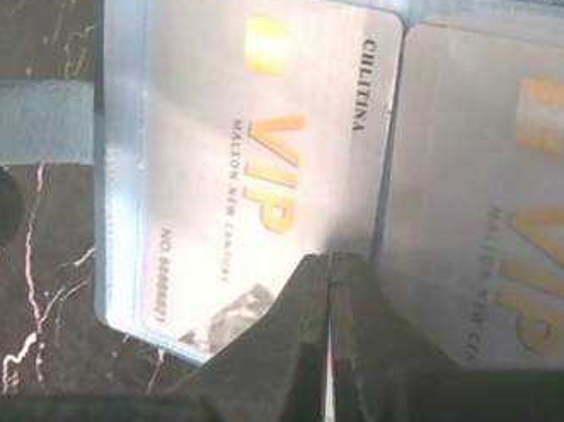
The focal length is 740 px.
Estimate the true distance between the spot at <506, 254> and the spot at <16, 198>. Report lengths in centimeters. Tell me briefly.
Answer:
Roughly 9.3 centimetres in a straight line.
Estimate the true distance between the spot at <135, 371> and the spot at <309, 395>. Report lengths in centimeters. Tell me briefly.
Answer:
Roughly 13.9 centimetres in a straight line.
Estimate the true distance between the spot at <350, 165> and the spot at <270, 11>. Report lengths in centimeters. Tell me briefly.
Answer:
Roughly 3.4 centimetres in a straight line.
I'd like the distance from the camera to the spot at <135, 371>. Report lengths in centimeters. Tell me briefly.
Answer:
About 20.8 centimetres.
